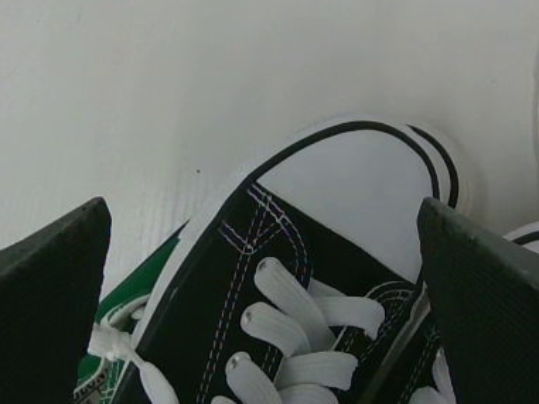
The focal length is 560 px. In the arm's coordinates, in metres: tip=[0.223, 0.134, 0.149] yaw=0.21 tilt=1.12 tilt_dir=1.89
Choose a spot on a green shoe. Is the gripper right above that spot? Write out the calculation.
Green shoe: at (123, 305)
Spot straight below the gripper: (290, 225)
Gap right in the image ≈ -0.074 m
Gap up in the image ≈ -0.028 m
Image right, in the arm's axes = (cos(yaw), sin(yaw)) = (cos(0.21), sin(0.21)) = (0.978, 0.208)
Image up, in the arm's axes = (-sin(yaw), cos(yaw)) = (-0.208, 0.978)
Move = gap right × image right + gap up × image up = -0.074 × (0.978, 0.208) + (-0.028) × (-0.208, 0.978) = (-0.067, -0.043) m
New position = tip + move = (0.223, 0.134) + (-0.067, -0.043) = (0.156, 0.091) m
Distance to move = √((-0.067)² + (-0.043)²) = 0.080 m
Lined up (within 0.02 m)? 0.080 ≥ 0.02, so no
